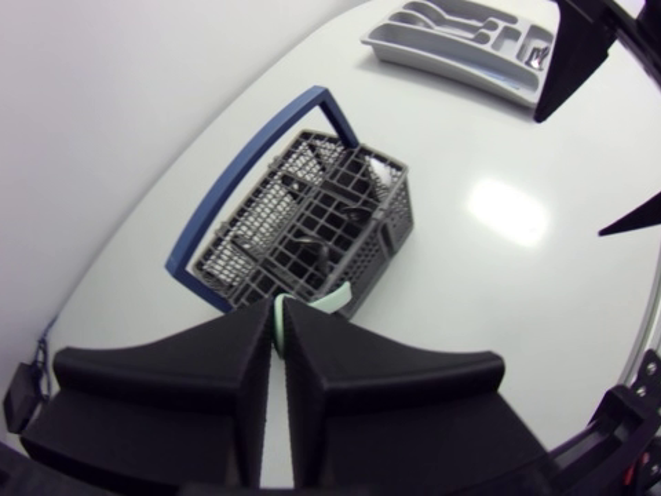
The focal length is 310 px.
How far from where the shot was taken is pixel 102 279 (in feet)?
1.82

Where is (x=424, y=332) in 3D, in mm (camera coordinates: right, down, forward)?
(111, 98, 341)

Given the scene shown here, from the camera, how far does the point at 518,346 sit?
298 mm

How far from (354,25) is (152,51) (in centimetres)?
49.8

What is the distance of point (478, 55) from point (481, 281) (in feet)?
1.35

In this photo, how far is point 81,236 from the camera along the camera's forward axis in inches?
21.44

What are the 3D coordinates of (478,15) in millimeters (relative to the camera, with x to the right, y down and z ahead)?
(369, -508, 508)

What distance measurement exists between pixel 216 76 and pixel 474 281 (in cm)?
65.6

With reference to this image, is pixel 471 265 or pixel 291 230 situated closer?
pixel 291 230

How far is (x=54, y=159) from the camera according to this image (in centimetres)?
41.5

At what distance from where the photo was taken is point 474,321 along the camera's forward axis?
0.33 meters

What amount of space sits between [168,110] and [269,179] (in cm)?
40.6

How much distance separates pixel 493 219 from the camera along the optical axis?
366mm

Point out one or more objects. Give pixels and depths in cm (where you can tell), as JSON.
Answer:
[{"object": "basket", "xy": [306, 219], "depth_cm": 30.9}, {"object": "organizer", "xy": [456, 40], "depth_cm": 45.4}, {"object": "green handle", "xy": [335, 299]}]

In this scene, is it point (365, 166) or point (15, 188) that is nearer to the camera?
point (365, 166)

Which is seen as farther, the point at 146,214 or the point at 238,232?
the point at 146,214

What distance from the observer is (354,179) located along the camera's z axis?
307 mm

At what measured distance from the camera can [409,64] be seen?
511mm
